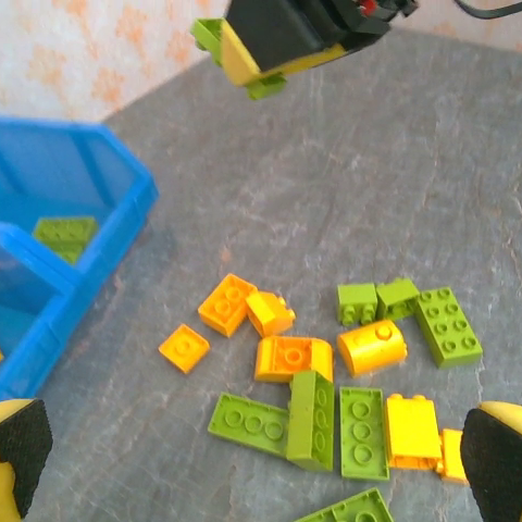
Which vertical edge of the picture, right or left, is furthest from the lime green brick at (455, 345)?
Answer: Left.
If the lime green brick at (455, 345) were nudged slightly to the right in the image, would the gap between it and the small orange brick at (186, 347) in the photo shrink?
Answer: No.
